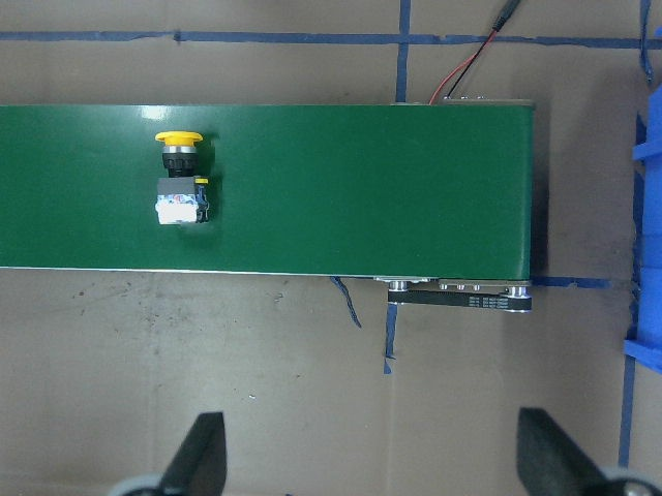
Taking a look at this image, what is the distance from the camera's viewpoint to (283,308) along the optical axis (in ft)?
1.639

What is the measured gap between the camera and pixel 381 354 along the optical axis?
1.623 ft

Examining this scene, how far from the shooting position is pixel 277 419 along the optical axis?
50.4 centimetres

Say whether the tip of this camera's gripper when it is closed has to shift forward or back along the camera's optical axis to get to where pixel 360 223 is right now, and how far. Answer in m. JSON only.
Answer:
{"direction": "forward", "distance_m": 0.257}

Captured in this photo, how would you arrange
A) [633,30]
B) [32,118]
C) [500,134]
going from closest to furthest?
[500,134] → [32,118] → [633,30]

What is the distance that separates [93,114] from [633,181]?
51.7 cm

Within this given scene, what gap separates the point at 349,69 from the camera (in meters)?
0.485

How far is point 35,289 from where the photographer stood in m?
0.515

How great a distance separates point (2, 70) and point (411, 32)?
1.416 ft

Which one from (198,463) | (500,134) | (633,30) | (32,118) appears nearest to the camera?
(198,463)

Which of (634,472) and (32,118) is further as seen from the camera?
(634,472)

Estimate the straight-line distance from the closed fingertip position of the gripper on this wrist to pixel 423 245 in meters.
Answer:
0.269

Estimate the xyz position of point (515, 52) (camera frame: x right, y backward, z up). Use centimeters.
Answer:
(18.1, -47.4, 19.6)

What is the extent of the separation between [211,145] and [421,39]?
23.5 cm

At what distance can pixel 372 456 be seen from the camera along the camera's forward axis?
0.500 metres

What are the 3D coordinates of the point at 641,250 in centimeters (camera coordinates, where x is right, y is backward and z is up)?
(30.4, -47.0, -0.1)

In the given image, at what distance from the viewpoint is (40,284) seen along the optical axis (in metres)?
0.514

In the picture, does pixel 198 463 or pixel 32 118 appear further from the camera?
pixel 32 118

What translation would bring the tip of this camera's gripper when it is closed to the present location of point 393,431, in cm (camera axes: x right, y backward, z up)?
(5.1, -33.7, -13.1)

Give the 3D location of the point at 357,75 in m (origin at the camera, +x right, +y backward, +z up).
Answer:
(0.025, -0.485, 0.176)

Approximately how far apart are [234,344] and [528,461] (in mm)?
401

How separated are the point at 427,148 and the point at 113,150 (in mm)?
280

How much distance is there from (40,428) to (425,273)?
445mm

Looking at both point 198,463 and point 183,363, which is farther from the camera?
point 183,363

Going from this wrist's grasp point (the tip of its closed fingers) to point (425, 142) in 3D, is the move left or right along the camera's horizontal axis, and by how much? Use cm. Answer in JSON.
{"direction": "right", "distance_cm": 6.8}

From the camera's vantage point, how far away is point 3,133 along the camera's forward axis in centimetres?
43.9

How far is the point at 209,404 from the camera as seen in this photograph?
1.667 ft
